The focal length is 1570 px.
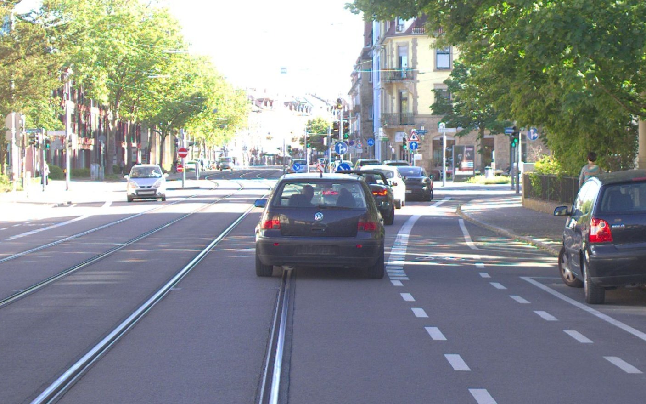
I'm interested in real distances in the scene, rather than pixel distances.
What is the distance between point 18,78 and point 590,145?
33474 mm

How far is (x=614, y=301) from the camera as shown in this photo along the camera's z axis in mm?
17593

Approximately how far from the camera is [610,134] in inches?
1524

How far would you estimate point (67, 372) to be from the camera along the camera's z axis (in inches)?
451

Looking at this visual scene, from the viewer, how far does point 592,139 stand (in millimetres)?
39311

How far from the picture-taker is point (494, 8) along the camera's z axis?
28816 millimetres

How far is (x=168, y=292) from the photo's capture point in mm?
18829

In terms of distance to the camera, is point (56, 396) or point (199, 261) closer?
point (56, 396)

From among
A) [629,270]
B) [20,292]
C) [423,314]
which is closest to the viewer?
[423,314]

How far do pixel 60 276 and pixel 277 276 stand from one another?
3.02 metres

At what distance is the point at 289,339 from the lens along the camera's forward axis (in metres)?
13.9

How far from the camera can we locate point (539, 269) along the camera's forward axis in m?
23.3

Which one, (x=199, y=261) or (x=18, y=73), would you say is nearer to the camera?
(x=199, y=261)

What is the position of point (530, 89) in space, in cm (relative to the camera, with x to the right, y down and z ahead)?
(506, -272, 3834)

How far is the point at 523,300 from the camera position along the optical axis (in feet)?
59.2

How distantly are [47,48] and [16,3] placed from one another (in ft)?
7.66

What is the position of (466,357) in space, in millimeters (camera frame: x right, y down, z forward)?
(1146, 1232, 12556)

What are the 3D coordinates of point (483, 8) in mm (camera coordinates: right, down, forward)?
(2914, -3476, 28505)

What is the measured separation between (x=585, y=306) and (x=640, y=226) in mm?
1114

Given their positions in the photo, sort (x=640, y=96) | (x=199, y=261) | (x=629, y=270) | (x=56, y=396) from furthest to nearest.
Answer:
(x=640, y=96) > (x=199, y=261) > (x=629, y=270) > (x=56, y=396)

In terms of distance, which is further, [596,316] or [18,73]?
[18,73]

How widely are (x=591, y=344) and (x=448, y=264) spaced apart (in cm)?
1009

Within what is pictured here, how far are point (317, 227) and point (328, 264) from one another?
1.57 feet
